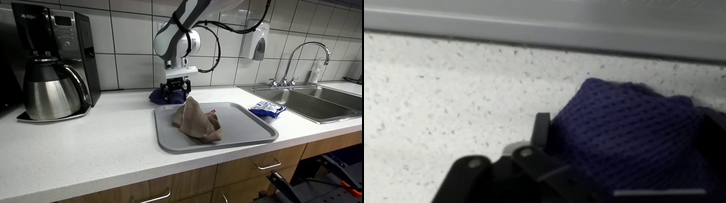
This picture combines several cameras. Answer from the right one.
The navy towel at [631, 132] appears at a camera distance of 13 cm.
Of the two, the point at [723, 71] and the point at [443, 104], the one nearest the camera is the point at [723, 71].
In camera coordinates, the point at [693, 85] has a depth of 15 cm.
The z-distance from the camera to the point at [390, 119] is 20 cm.
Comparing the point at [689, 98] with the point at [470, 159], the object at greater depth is the point at [689, 98].
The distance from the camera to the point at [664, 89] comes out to 16 cm.
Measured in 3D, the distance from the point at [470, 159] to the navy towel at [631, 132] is 7 cm.
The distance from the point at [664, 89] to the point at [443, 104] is 13 cm.
